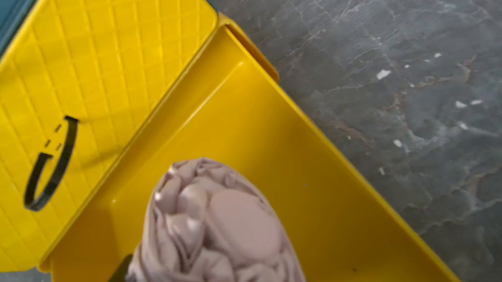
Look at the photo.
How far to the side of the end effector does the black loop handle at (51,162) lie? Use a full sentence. Taken left-right from the claw, the black loop handle at (51,162) is located 8.0 centimetres left.
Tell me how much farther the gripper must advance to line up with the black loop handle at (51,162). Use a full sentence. The approach depth from the fingertips to the black loop handle at (51,162) is about 5.2 centimetres.
